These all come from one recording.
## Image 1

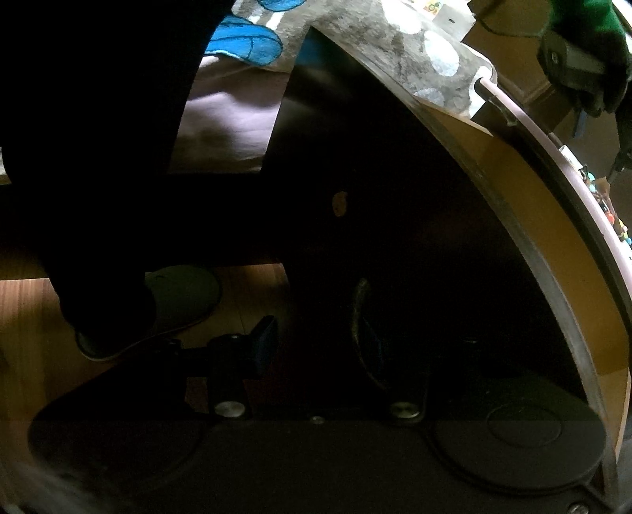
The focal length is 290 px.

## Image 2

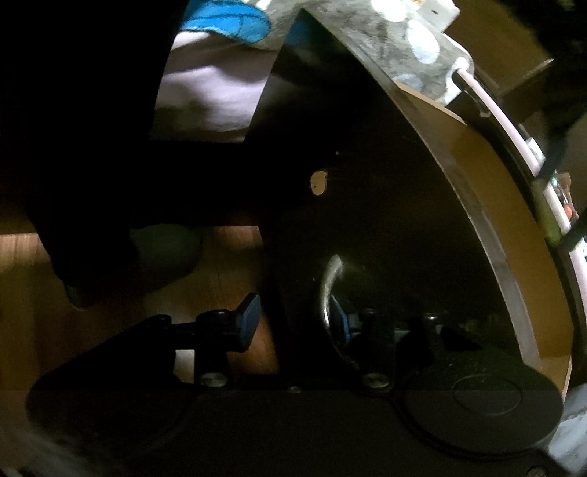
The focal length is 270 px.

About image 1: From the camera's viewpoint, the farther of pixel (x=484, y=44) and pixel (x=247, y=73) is pixel (x=484, y=44).
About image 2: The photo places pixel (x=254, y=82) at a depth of 10 inches.
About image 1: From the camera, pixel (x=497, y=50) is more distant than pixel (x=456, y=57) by 3 inches.
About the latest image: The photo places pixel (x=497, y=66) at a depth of 14 inches.
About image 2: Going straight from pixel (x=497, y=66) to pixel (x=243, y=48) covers 20 inches.
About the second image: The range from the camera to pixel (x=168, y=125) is 11 inches.
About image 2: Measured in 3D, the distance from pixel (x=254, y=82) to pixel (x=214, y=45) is 3 inches.
